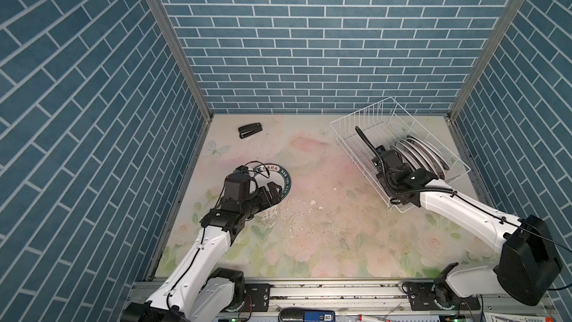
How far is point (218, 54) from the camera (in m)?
1.022
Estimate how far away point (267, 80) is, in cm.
111.9
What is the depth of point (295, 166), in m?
1.052
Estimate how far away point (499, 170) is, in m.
0.959
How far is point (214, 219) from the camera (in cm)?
59.0
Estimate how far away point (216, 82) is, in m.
1.131
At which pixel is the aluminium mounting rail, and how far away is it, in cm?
(327, 309), 74.6 cm
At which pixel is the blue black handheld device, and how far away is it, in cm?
(290, 316), 67.6 cm
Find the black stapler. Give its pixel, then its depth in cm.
(246, 131), 113.0 cm
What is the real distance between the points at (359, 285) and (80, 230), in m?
0.744
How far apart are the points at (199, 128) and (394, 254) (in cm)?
99.1
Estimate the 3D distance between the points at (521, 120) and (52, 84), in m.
1.262
